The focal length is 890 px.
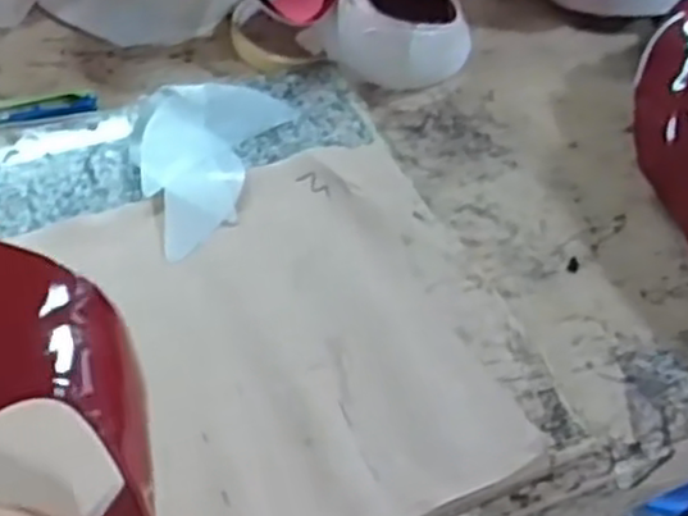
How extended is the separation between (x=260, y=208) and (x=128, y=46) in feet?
0.62

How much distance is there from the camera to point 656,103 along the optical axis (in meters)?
0.58

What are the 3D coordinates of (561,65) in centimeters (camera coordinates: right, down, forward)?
(16.1, -14.5, 67.4)

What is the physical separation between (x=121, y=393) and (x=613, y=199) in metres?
0.36

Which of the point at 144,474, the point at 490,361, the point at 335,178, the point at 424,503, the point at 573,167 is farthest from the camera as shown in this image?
the point at 573,167

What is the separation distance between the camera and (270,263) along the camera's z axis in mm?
504

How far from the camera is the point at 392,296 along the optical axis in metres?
0.50

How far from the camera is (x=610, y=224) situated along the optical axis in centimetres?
58.6

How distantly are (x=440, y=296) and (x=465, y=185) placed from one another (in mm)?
109

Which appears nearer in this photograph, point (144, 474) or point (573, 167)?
point (144, 474)

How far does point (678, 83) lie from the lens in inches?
22.45

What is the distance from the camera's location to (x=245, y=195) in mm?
525

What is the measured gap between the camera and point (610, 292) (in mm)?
553

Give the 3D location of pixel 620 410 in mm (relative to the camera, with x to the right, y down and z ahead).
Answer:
(142, 76, 505)

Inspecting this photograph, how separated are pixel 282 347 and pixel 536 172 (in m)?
0.23

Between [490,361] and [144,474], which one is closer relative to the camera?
[144,474]

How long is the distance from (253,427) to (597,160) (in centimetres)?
31.0

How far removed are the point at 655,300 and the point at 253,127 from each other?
0.26m

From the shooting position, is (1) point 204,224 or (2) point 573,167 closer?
(1) point 204,224

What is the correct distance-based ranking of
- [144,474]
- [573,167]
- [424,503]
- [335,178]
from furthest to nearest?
[573,167] → [335,178] → [424,503] → [144,474]

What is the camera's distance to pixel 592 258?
22.28 inches

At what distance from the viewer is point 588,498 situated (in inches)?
19.42

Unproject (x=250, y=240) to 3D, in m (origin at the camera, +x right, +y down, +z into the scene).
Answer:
(-0.054, -0.011, 0.510)
